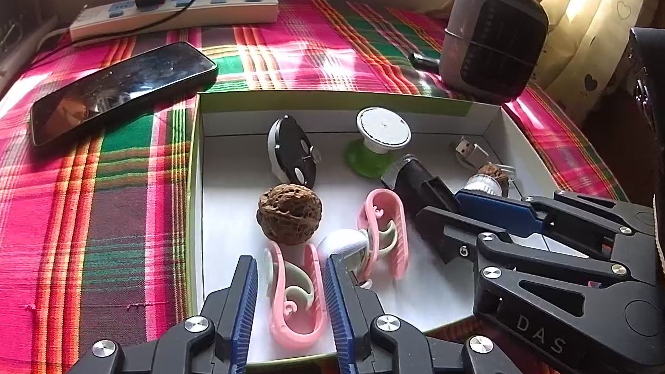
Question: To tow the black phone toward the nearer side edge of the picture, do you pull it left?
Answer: yes

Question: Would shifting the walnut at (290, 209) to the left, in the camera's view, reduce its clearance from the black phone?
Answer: yes

